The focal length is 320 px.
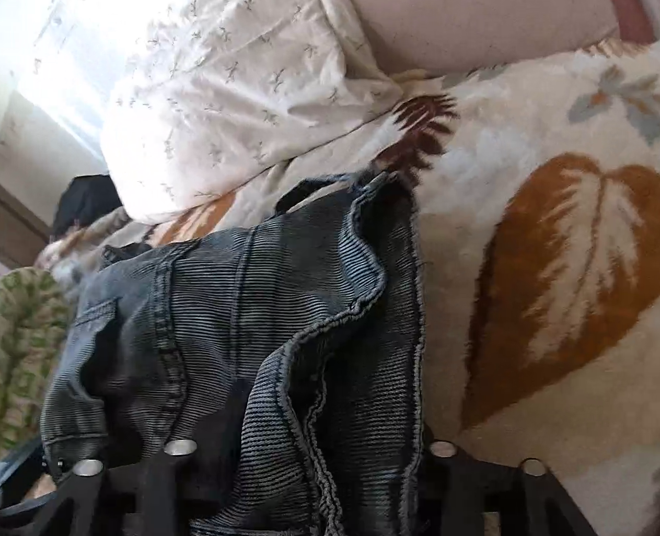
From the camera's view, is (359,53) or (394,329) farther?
(359,53)

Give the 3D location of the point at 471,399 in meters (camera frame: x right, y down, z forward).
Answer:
(0.057, 0.050, 0.109)

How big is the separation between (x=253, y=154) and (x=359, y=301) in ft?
0.82

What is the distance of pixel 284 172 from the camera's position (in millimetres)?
299

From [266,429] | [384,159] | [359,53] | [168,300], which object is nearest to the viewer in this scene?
[266,429]

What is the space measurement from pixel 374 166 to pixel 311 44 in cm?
15.2

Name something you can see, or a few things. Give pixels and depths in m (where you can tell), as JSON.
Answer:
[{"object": "pants", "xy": [256, 332], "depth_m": 0.124}, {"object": "blanket", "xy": [570, 280], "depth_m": 0.114}, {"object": "pillow", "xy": [231, 76], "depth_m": 0.256}, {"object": "green-and-white patterned cloth", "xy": [11, 352]}]

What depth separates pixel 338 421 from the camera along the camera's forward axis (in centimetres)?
9.2

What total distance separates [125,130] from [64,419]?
36.3 centimetres

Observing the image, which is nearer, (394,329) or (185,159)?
(394,329)

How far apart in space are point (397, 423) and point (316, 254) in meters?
0.07

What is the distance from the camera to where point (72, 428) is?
10.4cm

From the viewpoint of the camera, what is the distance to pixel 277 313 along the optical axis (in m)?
0.12

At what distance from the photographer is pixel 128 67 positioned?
0.33 meters

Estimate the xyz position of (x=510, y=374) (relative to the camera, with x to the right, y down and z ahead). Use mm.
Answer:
(73, 40, 107)

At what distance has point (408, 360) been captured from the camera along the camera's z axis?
3.74 inches

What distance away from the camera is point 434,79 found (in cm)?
28.9

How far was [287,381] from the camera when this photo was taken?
0.09 m
